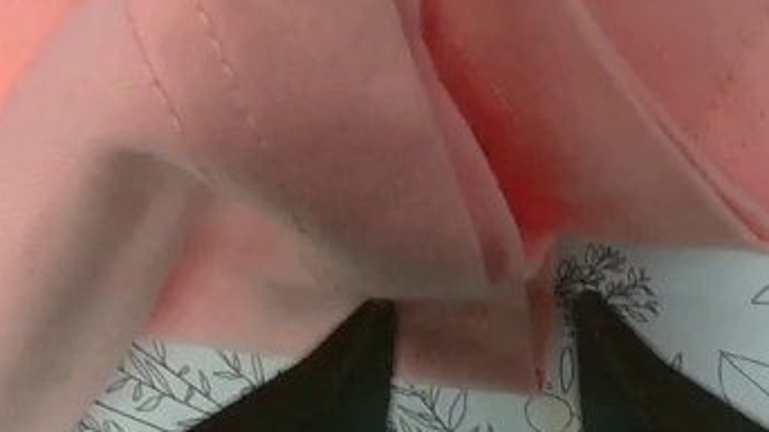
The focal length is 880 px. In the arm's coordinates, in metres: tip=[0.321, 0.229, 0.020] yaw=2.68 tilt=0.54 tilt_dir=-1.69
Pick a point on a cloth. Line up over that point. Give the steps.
Cloth: at (258, 25)
Going straight down, the gripper lands at: (483, 311)
Offset right in the image ~ -0.022 m
Offset up in the image ~ 0.053 m
Image right, in the arm's axes = (cos(yaw), sin(yaw)) = (cos(2.68), sin(2.68)) = (-0.895, 0.445)
Image up, in the arm's axes = (-sin(yaw), cos(yaw)) = (-0.445, -0.895)
Move = offset right * image right + offset up * image up = -0.022 * (-0.895, 0.445) + 0.053 * (-0.445, -0.895) = (-0.004, -0.057) m
New position = tip + move = (0.321, 0.229) + (-0.004, -0.057) = (0.317, 0.172) m
Distance to move = sqrt((-0.004)**2 + (-0.057)**2) = 0.057 m
Already lined up (within 0.02 m)? 0.057 >= 0.02, so no
